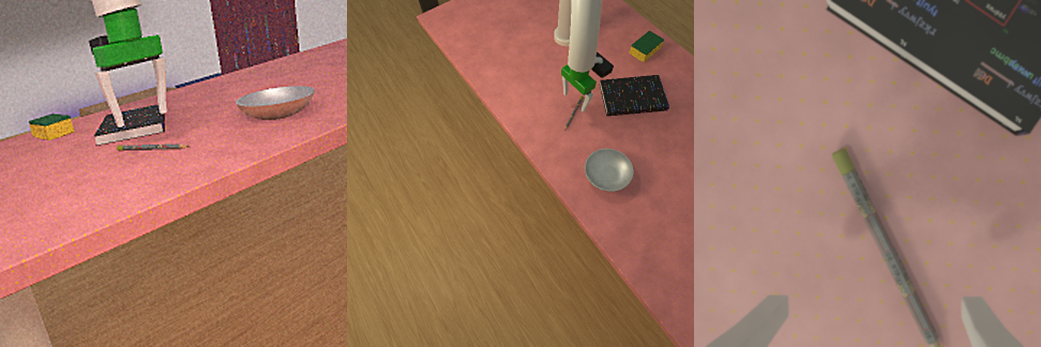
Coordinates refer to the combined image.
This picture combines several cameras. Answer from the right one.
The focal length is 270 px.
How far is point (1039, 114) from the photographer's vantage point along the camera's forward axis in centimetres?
12.5

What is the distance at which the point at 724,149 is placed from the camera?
17.0cm

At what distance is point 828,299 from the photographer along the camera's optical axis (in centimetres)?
16.9

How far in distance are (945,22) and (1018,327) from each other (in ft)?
0.581

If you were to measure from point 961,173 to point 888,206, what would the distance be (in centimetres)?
4.7

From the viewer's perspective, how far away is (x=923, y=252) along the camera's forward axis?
15.8 centimetres

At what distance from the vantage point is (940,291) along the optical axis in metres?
0.159

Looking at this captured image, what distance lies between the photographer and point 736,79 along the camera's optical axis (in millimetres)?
166

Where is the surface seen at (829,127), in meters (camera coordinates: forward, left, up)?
(0.160, 0.021, 0.026)

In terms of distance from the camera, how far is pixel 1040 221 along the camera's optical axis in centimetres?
14.7

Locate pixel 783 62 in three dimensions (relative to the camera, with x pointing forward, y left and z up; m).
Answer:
(0.161, 0.046, 0.063)

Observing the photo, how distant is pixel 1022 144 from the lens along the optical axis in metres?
0.145
